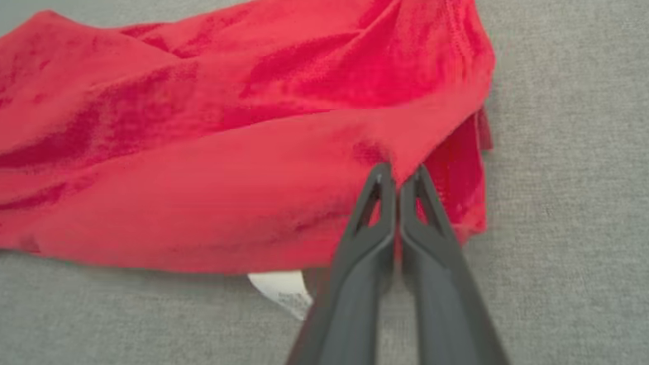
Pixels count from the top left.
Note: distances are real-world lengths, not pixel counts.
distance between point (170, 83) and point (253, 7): 8 cm
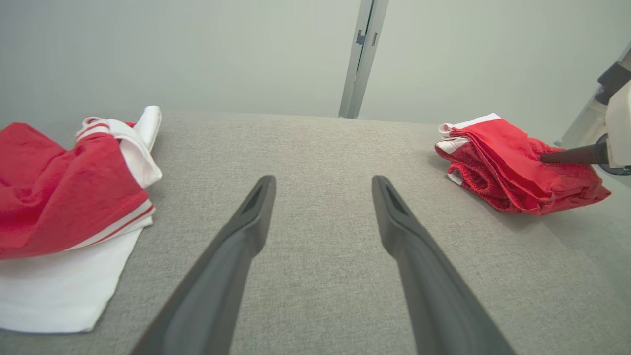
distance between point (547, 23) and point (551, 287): 97 cm
